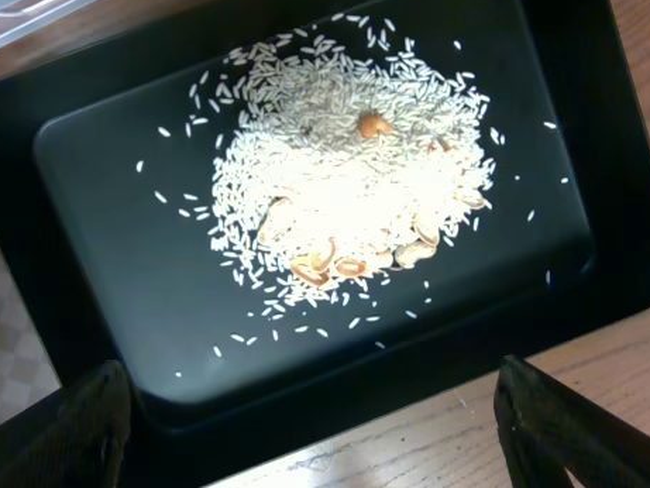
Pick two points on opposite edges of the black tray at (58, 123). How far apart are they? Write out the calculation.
Actual span ≈ 27.1 cm
Opposite edges: (28, 309), (631, 86)
Span in the image = sqrt((631 - 28)^2 + (309 - 86)^2) = 643 px
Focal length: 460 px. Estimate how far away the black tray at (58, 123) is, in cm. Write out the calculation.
Distance from the camera = focal length * actual span / span in the image = 460 * 27.1 / 643 = 19.4 cm
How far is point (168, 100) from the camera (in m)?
0.218
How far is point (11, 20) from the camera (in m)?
0.208
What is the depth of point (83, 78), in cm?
19.6
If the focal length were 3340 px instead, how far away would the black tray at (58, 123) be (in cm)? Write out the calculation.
Distance from the camera = focal length * actual span / span in the image = 3340 * 27.1 / 643 = 140.8 cm
